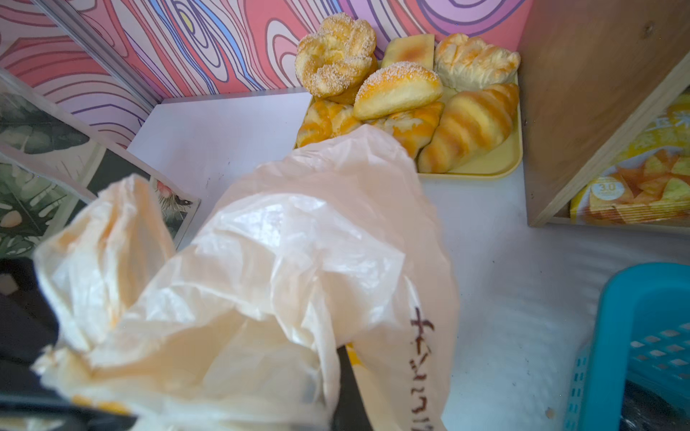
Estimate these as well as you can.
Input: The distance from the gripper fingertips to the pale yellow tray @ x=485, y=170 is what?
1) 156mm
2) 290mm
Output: 2) 290mm
